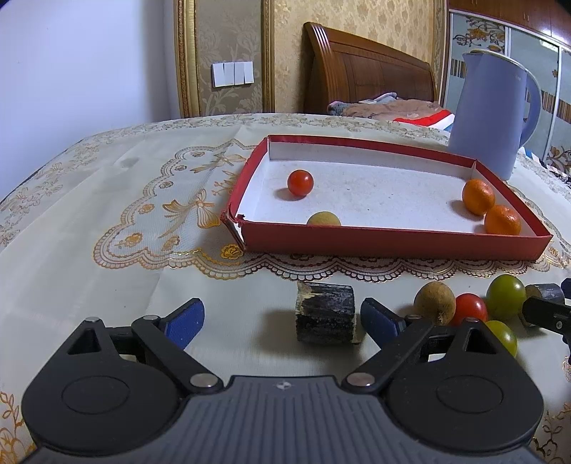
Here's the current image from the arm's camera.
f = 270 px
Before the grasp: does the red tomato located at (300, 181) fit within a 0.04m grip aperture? yes
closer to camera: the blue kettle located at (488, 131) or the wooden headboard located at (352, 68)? the blue kettle
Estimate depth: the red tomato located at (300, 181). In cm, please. 25.6cm
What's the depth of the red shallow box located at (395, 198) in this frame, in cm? 27.0cm
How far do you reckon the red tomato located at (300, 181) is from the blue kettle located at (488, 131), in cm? 37.3cm
